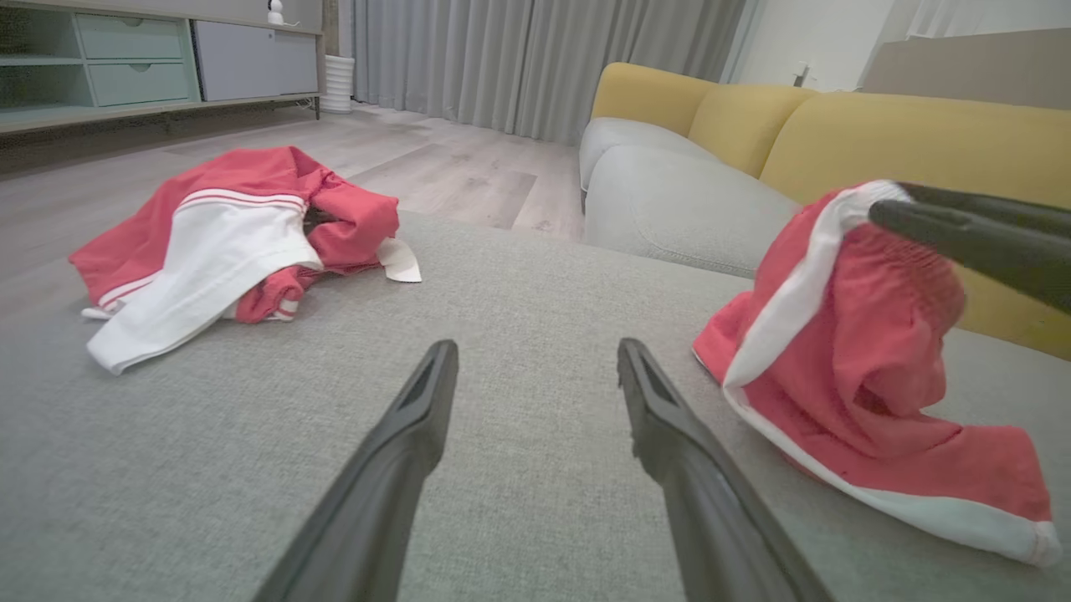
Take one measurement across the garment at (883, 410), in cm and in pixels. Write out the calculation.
Real span: about 17.0 cm
Edges: (779, 236), (962, 543)
Apparent span = sqrt((962 - 779)^2 + (543 - 236)^2) = 357 px
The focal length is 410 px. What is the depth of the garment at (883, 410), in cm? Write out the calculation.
Distance from the camera = focal length * real span / apparent span = 410 * 17.0 / 357 = 19.5 cm
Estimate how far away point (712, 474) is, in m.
0.073
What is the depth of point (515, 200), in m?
1.853
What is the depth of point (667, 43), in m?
3.150
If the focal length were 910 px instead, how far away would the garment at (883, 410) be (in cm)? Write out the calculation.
Distance from the camera = focal length * real span / apparent span = 910 * 17.0 / 357 = 43.3 cm
